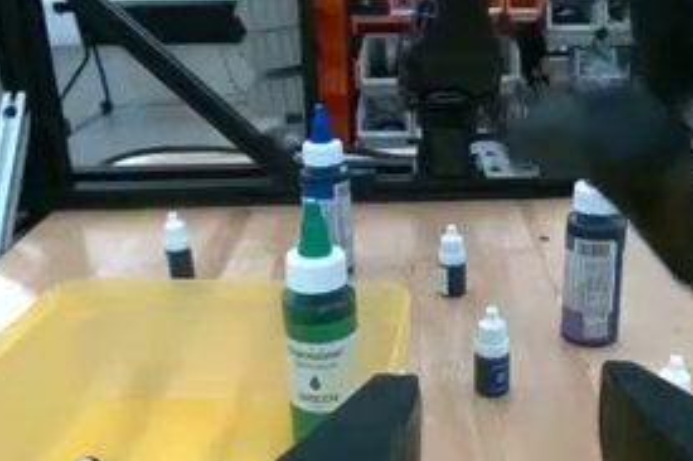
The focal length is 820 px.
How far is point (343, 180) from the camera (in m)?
0.562
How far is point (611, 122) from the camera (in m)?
0.263
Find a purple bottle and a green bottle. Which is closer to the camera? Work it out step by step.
Purple bottle: at (593, 263), depth ≈ 46.3 cm
Green bottle: at (318, 295), depth ≈ 36.2 cm
Compare the depths: 36.2 < 46.3
Answer: green bottle
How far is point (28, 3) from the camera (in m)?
0.669
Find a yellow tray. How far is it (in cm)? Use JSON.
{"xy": [134, 374], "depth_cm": 43.5}
